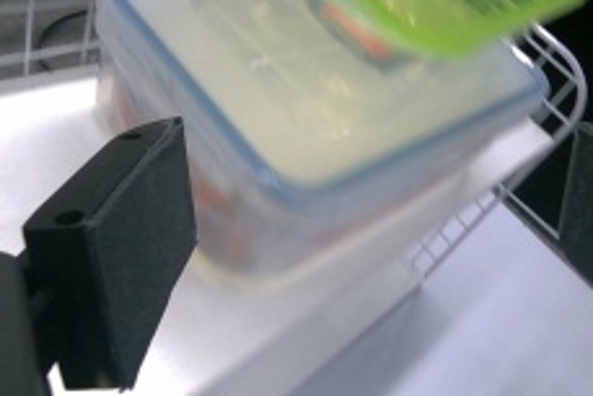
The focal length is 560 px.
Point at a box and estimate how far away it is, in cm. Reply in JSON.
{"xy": [335, 125], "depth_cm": 19.8}
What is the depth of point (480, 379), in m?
0.488
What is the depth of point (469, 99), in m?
0.247
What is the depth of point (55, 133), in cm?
23.6
